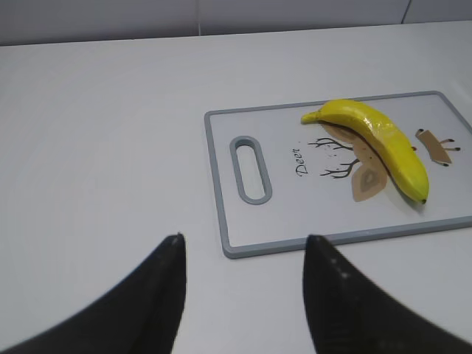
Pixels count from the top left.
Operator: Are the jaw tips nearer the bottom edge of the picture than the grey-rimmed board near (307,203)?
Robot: Yes.
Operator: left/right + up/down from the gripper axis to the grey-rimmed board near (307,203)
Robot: Move 7.7 centimeters right and 11.5 centimeters down.
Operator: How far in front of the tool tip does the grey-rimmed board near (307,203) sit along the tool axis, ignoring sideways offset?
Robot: 27.8 centimeters from the fingertips.
